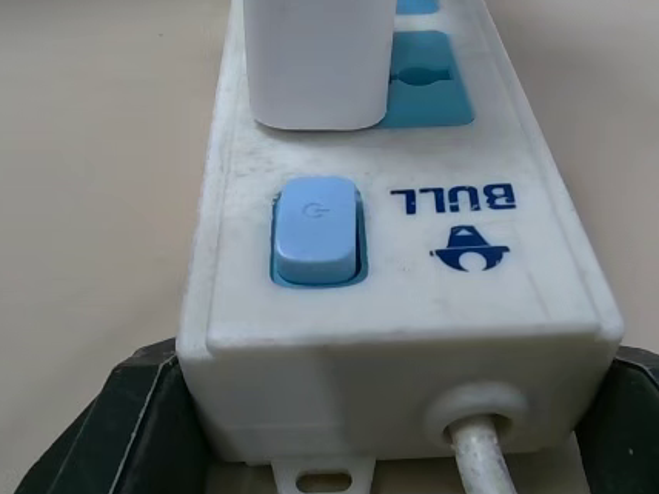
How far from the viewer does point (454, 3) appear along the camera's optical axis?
129mm

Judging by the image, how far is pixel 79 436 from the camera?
0.215 ft

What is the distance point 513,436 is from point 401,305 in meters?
0.028

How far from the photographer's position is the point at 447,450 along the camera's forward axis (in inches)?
3.33

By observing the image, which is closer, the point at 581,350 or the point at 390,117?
the point at 581,350

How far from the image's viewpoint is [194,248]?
0.086 meters

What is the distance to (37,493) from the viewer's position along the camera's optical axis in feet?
0.196

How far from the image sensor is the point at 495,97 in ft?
0.346

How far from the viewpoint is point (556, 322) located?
0.072 m

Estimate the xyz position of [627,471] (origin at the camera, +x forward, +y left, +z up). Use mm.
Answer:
(74, -38, -28)

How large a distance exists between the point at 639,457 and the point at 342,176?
0.055m

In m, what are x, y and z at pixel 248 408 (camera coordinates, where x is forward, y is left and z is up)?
(0.078, 0.010, -0.021)

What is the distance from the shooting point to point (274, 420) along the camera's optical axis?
80mm

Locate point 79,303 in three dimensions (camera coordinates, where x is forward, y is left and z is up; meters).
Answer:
(0.116, 0.048, -0.011)

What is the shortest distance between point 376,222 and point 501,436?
0.035 meters

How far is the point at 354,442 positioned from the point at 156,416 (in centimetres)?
2.9

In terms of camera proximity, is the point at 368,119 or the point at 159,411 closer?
the point at 159,411

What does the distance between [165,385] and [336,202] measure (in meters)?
0.033

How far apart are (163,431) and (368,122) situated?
0.185 feet

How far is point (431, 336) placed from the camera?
0.236 ft
